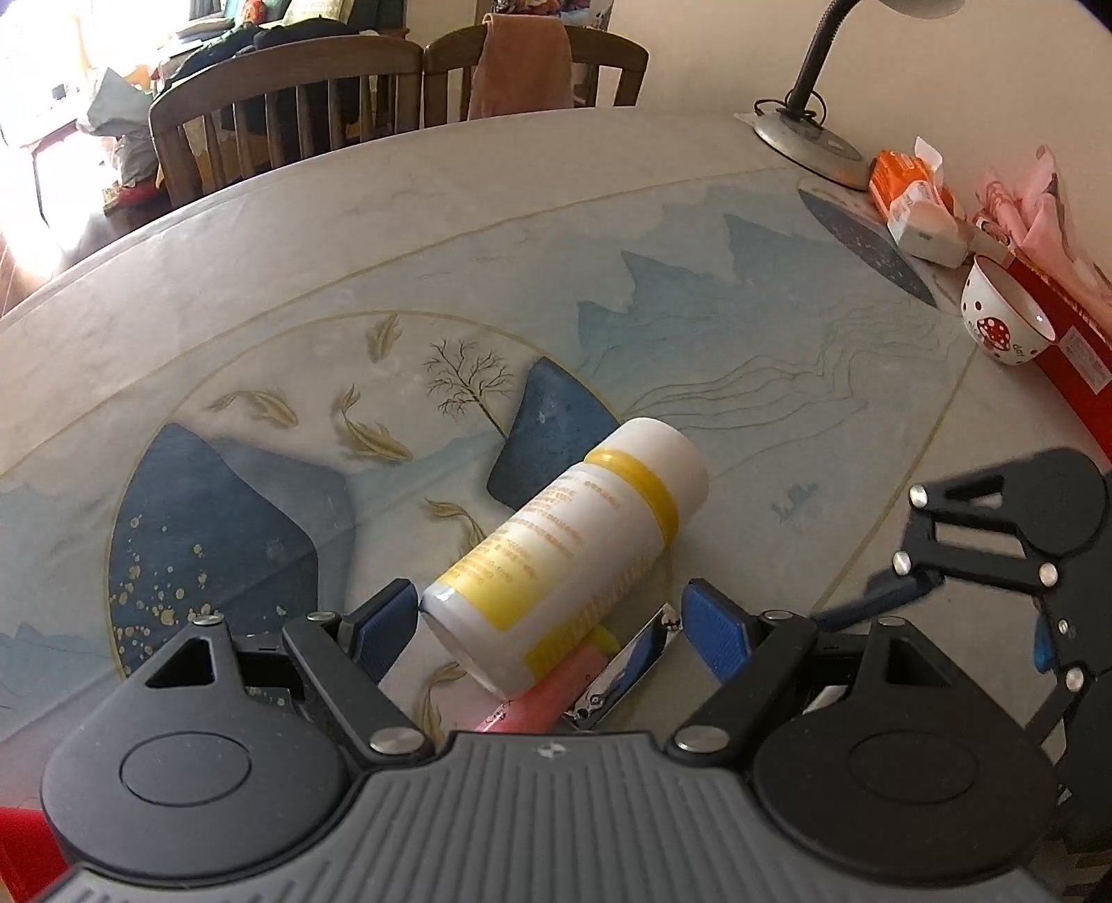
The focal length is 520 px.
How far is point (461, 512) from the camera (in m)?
0.205
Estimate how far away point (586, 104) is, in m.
0.842
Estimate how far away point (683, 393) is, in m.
0.257
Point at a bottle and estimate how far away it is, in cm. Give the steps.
Location: (577, 556)
Edges: (530, 500), (617, 603)
Size in the image = sqrt((617 - 530)^2 + (603 - 500)^2) = 135 px
Real size: about 4.3 cm
Distance = focal length * real size / size in the image = 520 * 4.3 / 135 = 16.6 cm
